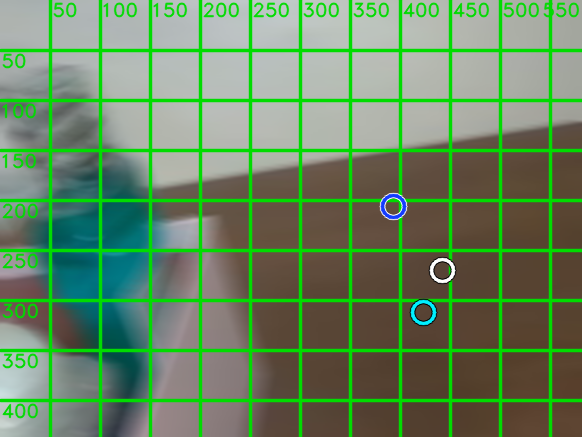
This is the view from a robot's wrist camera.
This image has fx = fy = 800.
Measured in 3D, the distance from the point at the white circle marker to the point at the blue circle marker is 93 mm.
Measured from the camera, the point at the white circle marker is 455 mm away.
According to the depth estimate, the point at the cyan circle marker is 422 mm from the camera.
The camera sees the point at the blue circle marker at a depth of 537 mm.
